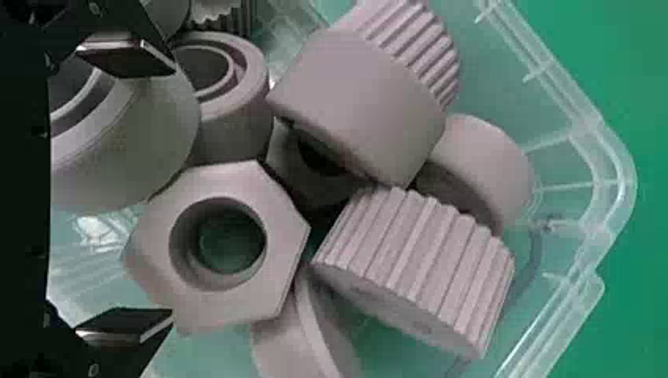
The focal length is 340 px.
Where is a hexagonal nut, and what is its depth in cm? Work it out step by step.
Position in the image: (216, 298)
Endpoints: (167, 188), (278, 313)
Size in the image = sqrt((278 - 167)^2 + (313 - 188)^2) = 167 px
Actual size: about 9.5 cm
Distance = focal length * actual size / size in the image = 340 * 9.5 / 167 = 19.3 cm
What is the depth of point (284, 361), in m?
0.204
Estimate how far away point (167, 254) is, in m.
0.186
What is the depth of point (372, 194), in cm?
18.8
